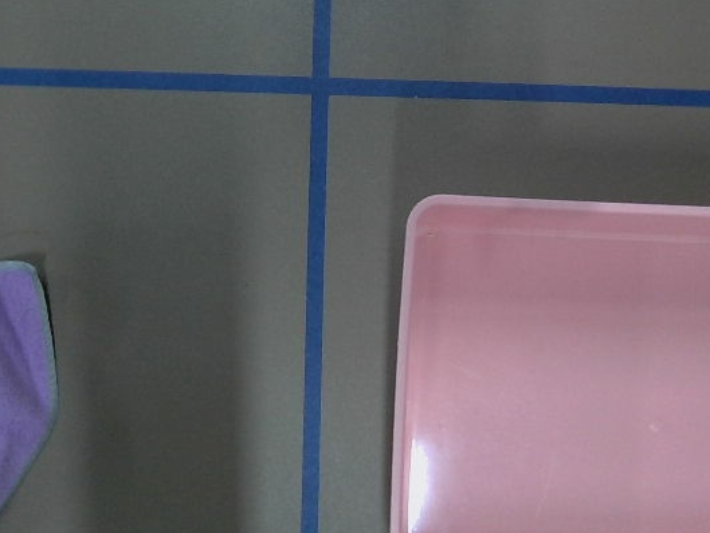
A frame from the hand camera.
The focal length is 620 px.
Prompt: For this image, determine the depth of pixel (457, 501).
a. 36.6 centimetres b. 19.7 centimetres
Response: a. 36.6 centimetres

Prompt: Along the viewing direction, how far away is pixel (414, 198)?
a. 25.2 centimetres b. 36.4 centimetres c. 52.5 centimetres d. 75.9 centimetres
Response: b. 36.4 centimetres

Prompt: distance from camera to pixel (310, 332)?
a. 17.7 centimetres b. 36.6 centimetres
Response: b. 36.6 centimetres

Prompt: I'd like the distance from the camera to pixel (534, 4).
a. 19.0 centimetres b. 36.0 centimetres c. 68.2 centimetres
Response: b. 36.0 centimetres

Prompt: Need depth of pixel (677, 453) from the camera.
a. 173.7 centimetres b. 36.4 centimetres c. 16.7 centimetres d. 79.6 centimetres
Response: b. 36.4 centimetres

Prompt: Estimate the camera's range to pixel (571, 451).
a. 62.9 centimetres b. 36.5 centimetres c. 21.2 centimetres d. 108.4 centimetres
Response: b. 36.5 centimetres

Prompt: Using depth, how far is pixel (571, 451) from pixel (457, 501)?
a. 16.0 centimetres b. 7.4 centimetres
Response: b. 7.4 centimetres

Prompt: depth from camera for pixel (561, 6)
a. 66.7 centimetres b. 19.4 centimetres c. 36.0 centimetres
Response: c. 36.0 centimetres

